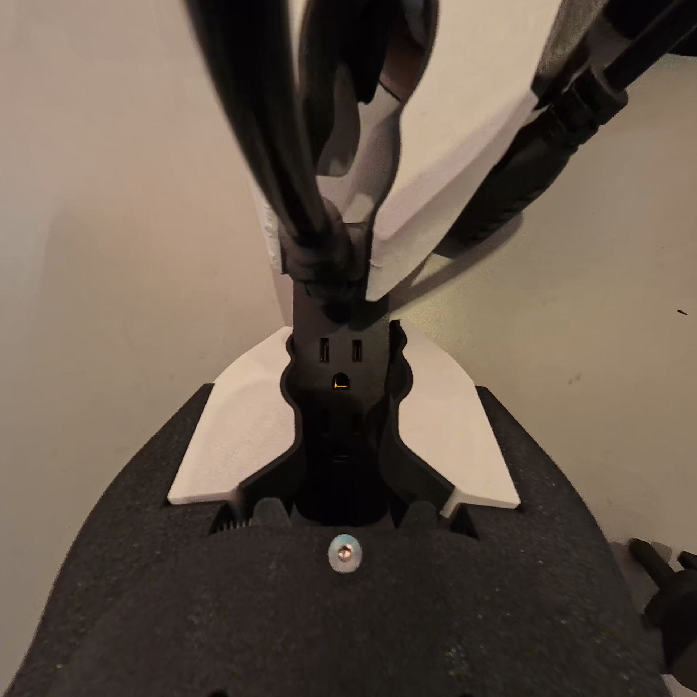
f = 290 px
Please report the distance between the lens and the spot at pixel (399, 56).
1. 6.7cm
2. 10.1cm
2
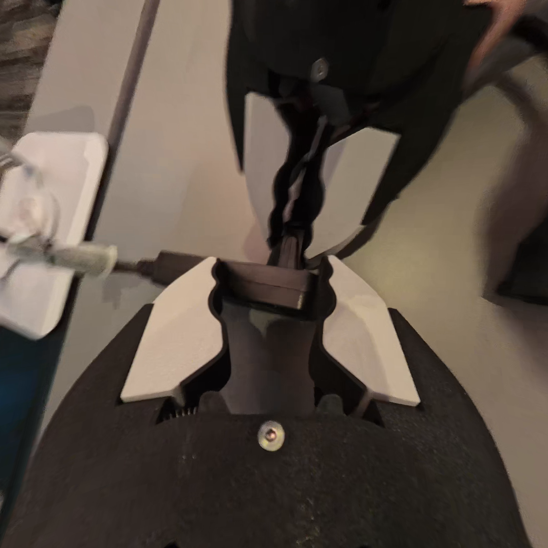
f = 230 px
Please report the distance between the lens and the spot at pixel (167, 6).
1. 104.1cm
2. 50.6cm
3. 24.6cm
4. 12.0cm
3
